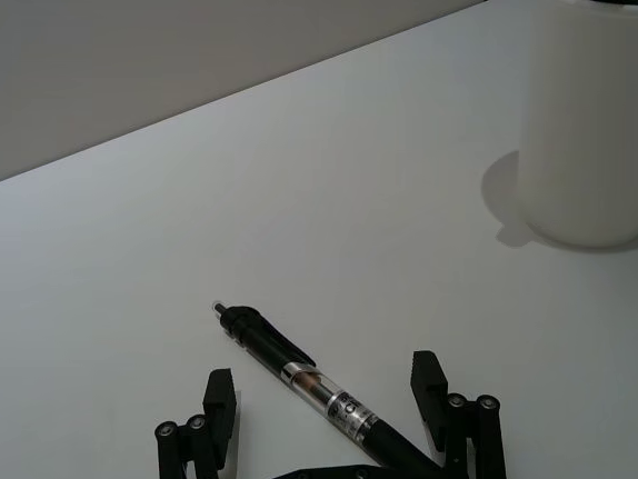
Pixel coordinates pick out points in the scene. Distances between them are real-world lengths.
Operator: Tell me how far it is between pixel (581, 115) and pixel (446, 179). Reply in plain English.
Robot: Looks like 102 millimetres.
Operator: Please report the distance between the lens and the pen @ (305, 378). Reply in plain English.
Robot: That's 188 millimetres.
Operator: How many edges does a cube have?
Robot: Twelve edges
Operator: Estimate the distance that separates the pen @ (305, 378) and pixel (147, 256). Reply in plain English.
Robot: Somewhere around 130 millimetres.
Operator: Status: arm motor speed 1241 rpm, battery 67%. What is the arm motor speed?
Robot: The arm motor speed is 1241 rpm.
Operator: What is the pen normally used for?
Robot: It is normally used for writing or drawing on paper.
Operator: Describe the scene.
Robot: A black pen with a clear middle section lies on a plain white surface, between the two black jaws of a gripper. A white, rounded container stands at the upper right, casting a shadow. A plain grey area is visible at the upper left.
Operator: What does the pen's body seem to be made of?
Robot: It seems to be made mostly of plastic.
